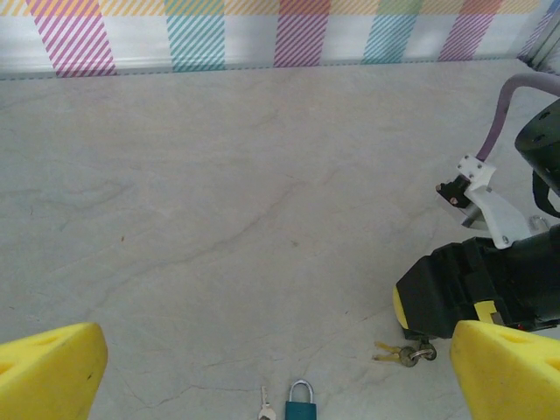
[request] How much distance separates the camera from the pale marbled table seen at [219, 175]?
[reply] Its depth is about 42.3 cm.
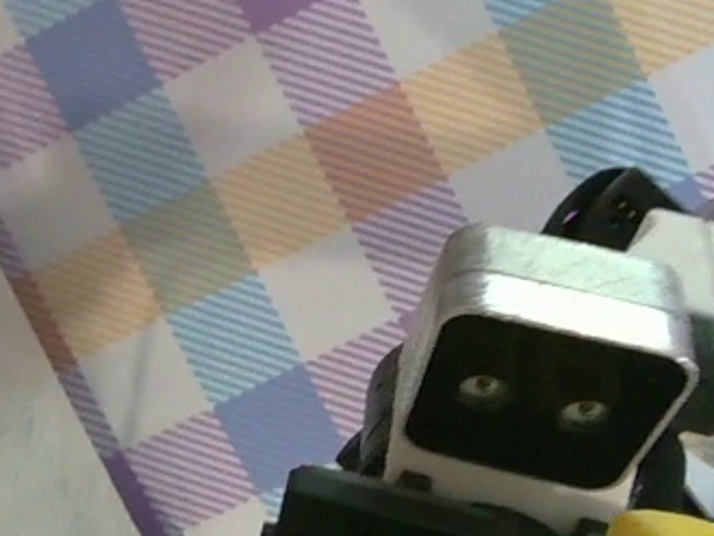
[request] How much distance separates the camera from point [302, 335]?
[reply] Its depth is about 72.7 cm.
